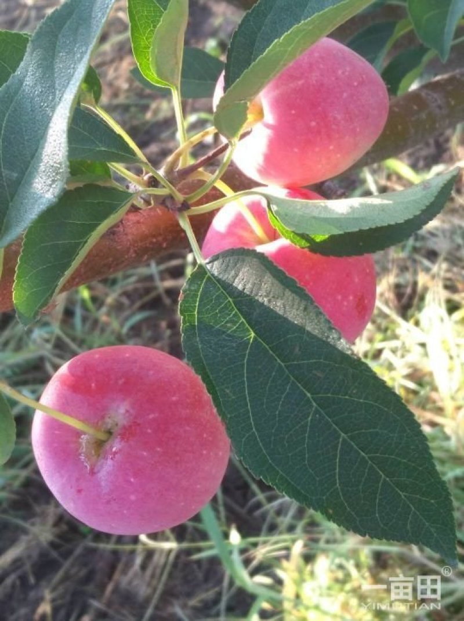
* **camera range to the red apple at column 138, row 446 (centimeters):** 28
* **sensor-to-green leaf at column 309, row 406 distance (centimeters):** 26
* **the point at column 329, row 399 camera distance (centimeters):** 26
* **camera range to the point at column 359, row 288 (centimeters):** 29
